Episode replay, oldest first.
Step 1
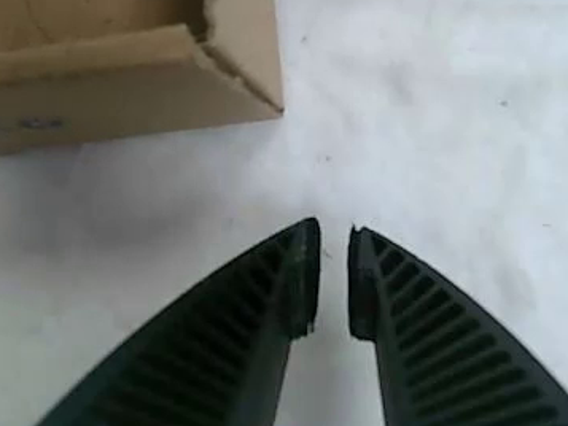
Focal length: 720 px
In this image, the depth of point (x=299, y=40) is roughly one hundred sixty-eight millimetres.
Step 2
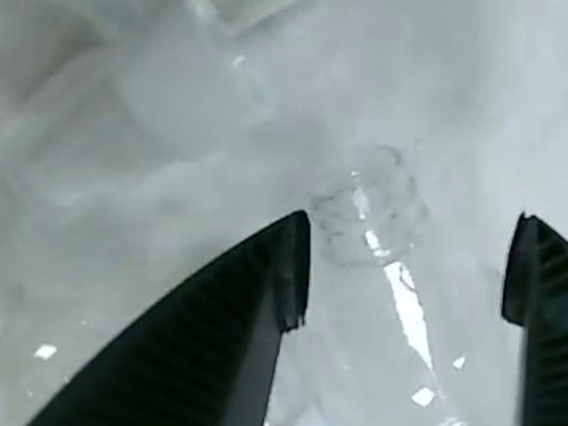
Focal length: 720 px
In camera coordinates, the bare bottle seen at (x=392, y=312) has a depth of one hundred sixty-two millimetres.
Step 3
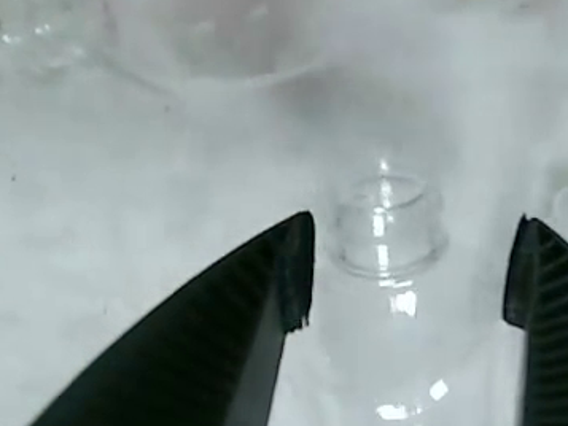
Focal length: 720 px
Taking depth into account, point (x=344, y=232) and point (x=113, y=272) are fifty-one millimetres apart.
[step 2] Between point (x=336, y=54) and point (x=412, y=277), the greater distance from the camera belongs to point (x=412, y=277).
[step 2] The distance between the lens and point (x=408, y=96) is one hundred forty-two millimetres.
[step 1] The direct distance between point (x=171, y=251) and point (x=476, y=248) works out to seventy-two millimetres.
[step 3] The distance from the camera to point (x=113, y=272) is one hundred sixty-two millimetres.
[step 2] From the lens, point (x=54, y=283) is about one hundred fifty-one millimetres away.
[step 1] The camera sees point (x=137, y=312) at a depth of one hundred seventy-seven millimetres.
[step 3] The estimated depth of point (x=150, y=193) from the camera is one hundred fifty-two millimetres.
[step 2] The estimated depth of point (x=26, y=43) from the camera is one hundred thirty-one millimetres.
